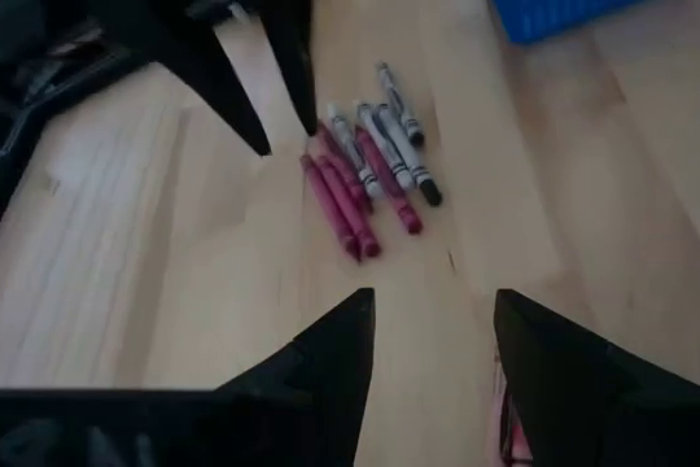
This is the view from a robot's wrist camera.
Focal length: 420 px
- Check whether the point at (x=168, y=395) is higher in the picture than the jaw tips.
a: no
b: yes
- a
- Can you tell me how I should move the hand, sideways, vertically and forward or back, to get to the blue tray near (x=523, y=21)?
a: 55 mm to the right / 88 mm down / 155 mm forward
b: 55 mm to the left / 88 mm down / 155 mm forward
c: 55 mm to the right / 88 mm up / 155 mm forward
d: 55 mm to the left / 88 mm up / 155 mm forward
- c
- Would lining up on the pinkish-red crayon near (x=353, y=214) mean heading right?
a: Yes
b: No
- b
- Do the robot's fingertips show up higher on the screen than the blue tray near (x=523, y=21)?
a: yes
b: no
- b
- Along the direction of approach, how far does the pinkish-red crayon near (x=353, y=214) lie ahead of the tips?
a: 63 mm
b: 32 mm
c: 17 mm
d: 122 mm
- d
